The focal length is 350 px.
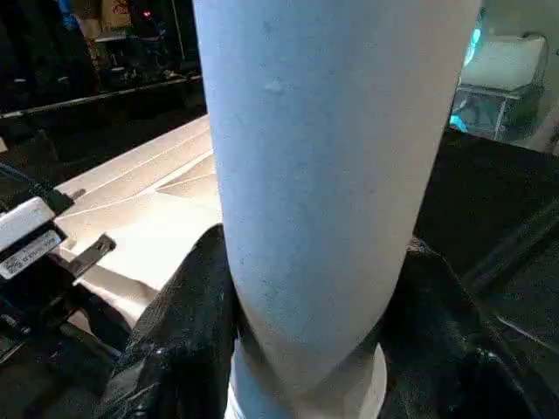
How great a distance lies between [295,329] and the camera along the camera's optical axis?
68 mm

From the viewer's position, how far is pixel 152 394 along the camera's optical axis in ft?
0.166

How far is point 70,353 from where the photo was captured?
0.799ft

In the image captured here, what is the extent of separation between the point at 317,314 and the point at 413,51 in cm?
4.7

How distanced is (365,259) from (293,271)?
13 mm

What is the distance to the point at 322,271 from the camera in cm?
6.0

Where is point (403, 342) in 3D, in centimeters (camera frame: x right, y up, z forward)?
(2.8, -3.0, 7.3)

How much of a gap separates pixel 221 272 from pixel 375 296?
0.104 feet

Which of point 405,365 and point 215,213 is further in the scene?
point 215,213

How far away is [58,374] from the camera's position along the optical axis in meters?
0.244

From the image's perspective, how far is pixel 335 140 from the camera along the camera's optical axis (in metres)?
0.047

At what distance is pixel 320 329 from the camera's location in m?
0.068

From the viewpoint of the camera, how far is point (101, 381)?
233mm

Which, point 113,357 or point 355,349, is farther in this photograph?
point 113,357

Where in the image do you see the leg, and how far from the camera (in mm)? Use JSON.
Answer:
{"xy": [314, 175], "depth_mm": 50}

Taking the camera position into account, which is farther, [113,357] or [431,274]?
[113,357]

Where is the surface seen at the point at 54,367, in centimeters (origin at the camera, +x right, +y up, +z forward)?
(-16.0, -11.9, 24.9)
